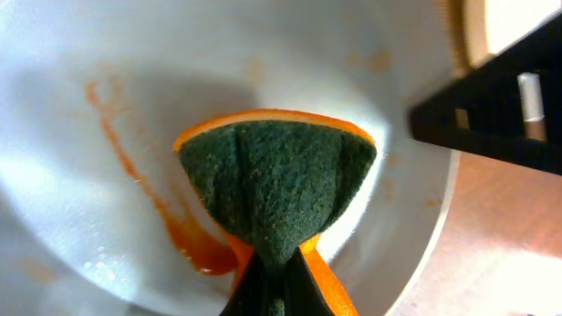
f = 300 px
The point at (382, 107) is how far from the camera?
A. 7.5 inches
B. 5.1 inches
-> A
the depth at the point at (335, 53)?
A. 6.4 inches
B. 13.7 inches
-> A
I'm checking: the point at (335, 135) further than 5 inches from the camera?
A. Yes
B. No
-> B
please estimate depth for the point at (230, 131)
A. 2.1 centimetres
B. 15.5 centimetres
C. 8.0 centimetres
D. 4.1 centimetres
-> C
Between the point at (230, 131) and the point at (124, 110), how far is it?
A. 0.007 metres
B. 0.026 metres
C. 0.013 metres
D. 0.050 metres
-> D
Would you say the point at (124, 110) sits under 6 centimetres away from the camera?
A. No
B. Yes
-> A
